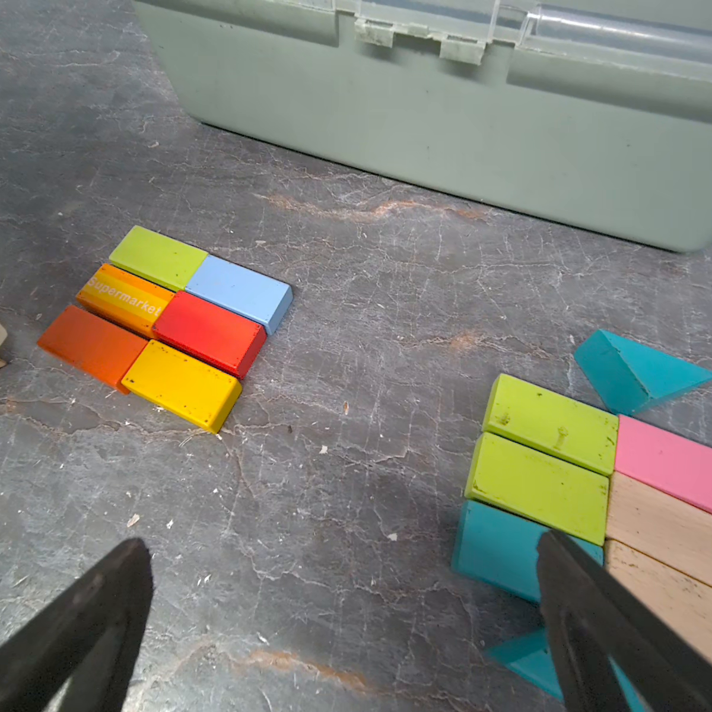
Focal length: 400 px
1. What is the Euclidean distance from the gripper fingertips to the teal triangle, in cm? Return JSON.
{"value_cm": 18.4}
